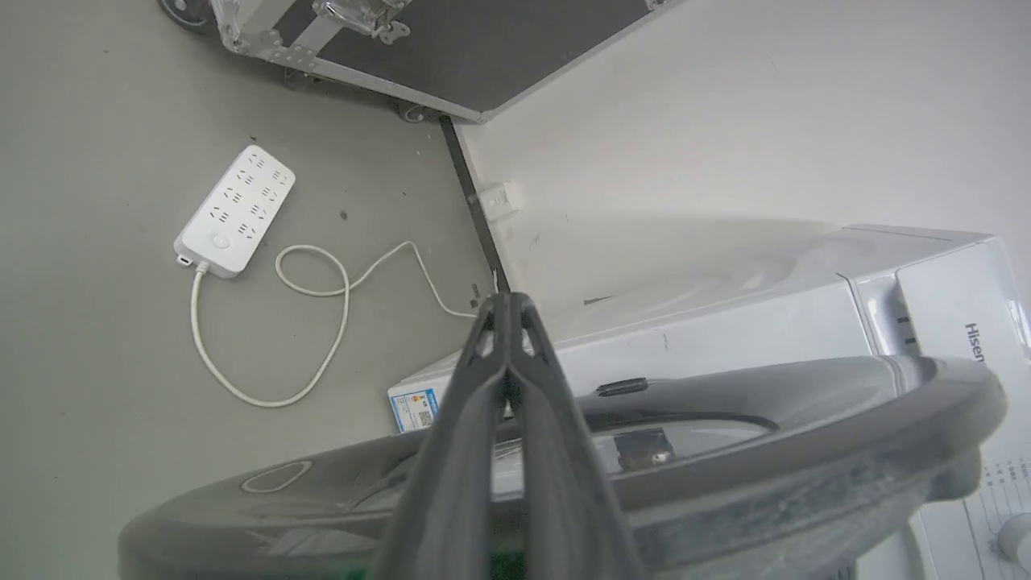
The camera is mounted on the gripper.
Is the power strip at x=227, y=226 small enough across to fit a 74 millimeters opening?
No
